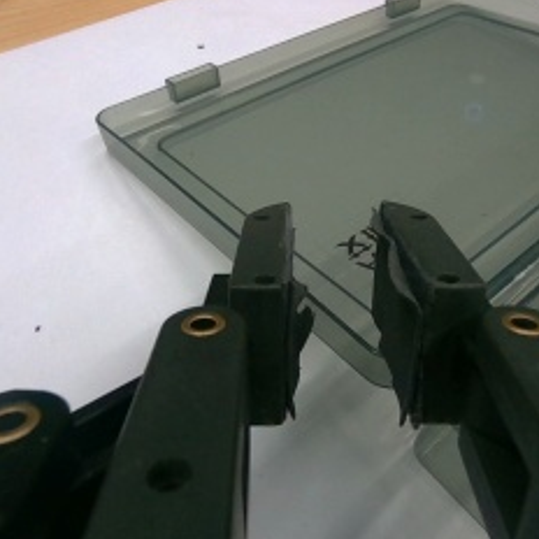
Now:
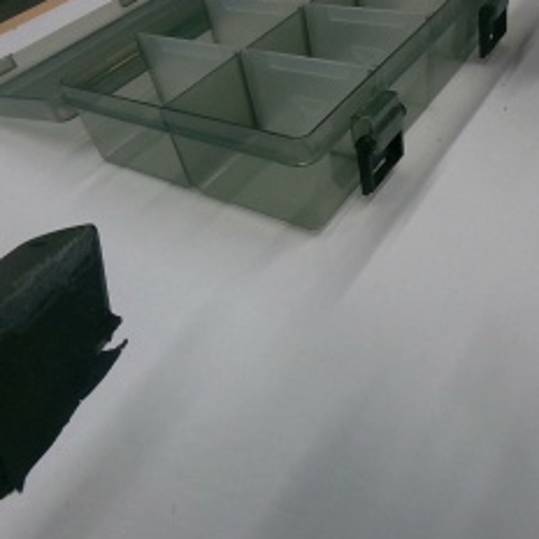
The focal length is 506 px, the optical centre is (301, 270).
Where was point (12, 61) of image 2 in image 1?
[216, 76]
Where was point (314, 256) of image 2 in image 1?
out of view
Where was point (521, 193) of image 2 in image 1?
out of view
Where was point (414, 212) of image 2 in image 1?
out of view
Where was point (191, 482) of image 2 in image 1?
out of view
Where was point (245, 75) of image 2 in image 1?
out of view
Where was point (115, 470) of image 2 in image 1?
out of view
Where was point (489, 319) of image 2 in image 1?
out of view
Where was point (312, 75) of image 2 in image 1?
out of view
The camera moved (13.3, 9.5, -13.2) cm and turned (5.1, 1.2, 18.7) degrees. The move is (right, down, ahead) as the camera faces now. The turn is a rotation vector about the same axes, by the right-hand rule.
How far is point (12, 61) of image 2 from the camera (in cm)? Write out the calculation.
Match in image 1: (216, 76)
Lens distortion: small
Without the rotation = (216, 76) rotated by (-5.1, -1.2, -18.7) degrees = (158, 162)
Parallax in x = 158 − 12 = 146 px
Pixels from centre = 158 − 301 = -143 px
Depth = (focal length × move right − pixels from centre × move ahead) ÷ parallax = (506 × 13.3 − (-143) × (-13.2)) ÷ 146 = (6729.8 − 1887.6) ÷ 146 = 4842.2 ÷ 146 = 33.2 cm
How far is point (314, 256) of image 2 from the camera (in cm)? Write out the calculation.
Match in image 1: out of view, so can't triangulate
Depth ≈ 18.2 cm
